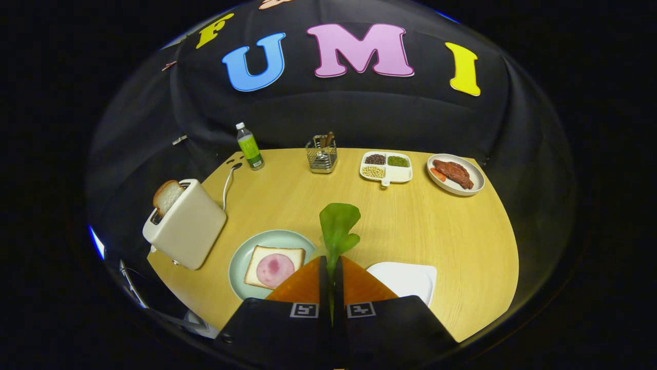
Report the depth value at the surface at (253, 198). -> 472 millimetres
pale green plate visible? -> Yep
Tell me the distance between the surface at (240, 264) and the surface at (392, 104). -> 718 millimetres
